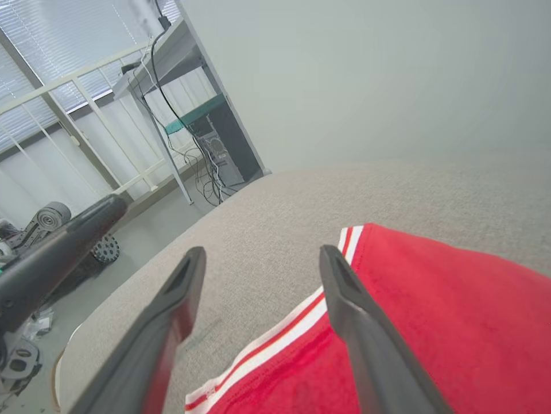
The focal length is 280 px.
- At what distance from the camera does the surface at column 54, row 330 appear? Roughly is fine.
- 1.1 m or so.
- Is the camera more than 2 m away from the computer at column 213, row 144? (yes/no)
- No.
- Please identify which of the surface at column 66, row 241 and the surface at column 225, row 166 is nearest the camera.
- That's the surface at column 66, row 241.
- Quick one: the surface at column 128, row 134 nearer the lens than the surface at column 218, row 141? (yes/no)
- No.
